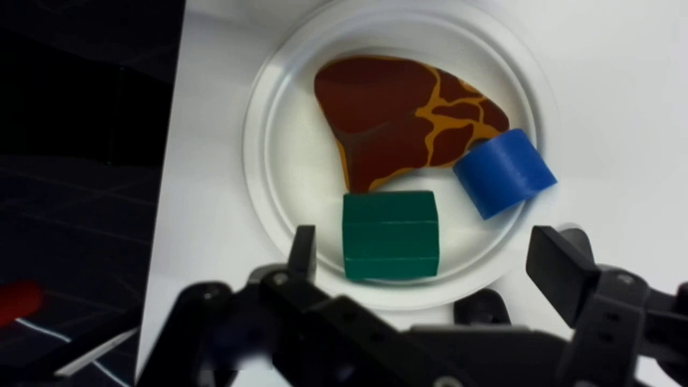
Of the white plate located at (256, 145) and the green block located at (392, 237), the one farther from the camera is the white plate.
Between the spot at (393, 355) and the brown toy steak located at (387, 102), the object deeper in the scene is the brown toy steak located at (387, 102).
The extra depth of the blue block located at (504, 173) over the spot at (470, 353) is 82 millimeters.
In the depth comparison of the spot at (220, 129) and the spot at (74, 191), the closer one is the spot at (220, 129).
